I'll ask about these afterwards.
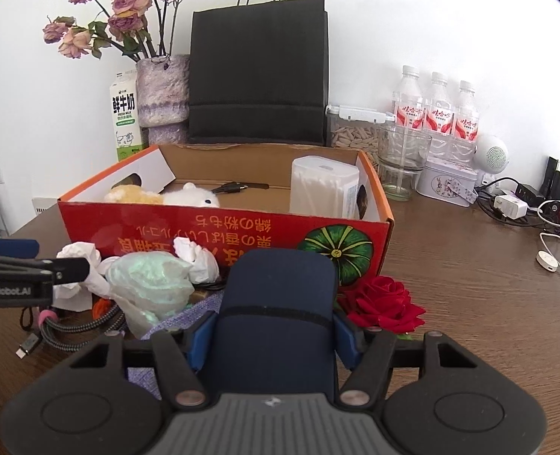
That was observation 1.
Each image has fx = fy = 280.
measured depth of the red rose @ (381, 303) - 17.3 cm
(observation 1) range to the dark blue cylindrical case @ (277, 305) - 12.3 cm
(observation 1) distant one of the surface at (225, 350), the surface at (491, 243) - the surface at (491, 243)
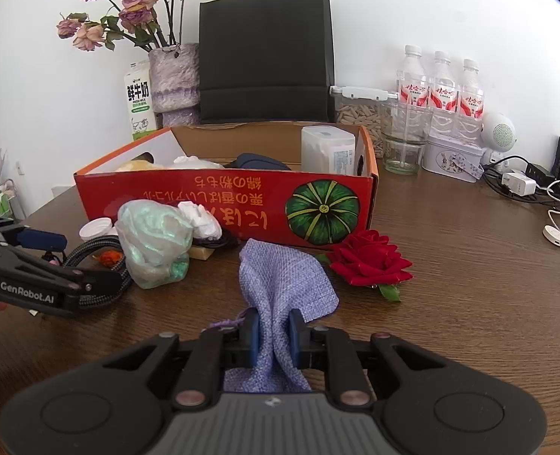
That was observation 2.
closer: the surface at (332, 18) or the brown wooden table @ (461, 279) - the brown wooden table @ (461, 279)
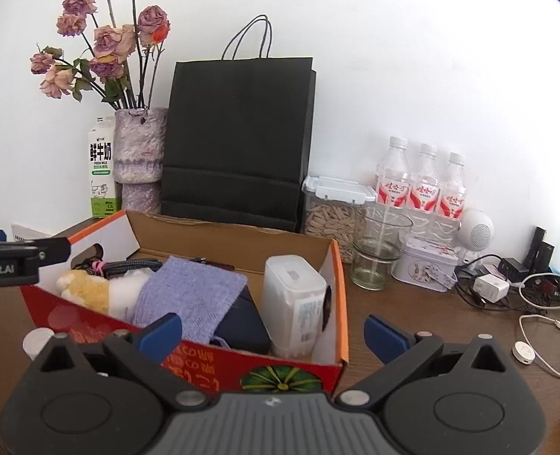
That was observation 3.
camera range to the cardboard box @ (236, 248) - 39.7 cm
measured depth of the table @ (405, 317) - 33.6 cm
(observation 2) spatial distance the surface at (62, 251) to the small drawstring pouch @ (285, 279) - 25.6 cm
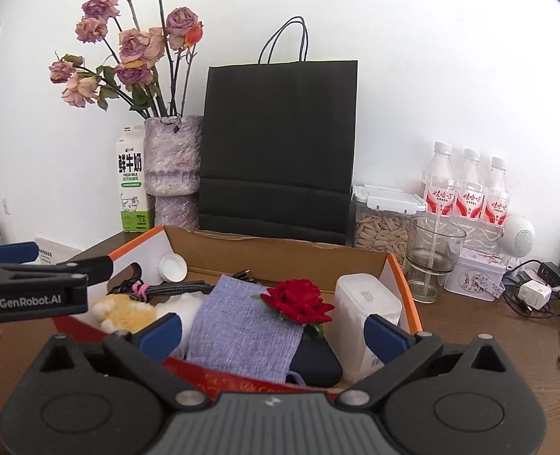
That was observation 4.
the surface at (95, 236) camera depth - 75.4 cm
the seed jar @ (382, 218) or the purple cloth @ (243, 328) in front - the purple cloth
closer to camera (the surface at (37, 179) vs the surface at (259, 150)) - the surface at (259, 150)
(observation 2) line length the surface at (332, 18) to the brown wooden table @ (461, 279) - 54.0 cm
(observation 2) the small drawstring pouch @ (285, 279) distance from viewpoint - 15.5 cm
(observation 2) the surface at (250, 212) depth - 23.7 cm
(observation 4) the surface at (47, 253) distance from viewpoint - 88.3 cm
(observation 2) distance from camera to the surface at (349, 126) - 38.6 cm
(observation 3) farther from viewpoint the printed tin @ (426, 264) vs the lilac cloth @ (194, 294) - the printed tin
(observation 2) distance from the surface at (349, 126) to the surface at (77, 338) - 41.3 cm
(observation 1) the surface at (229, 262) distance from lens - 22.9 cm
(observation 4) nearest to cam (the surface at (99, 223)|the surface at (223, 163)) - the surface at (223, 163)
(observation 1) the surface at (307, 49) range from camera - 38.9 cm
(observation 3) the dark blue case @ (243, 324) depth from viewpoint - 23.4 cm
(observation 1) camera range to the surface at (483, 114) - 44.6 cm
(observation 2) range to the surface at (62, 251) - 23.9 cm
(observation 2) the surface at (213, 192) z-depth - 23.4 cm
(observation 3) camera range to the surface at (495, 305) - 36.9 cm
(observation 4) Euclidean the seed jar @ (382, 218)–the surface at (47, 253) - 123.9 cm
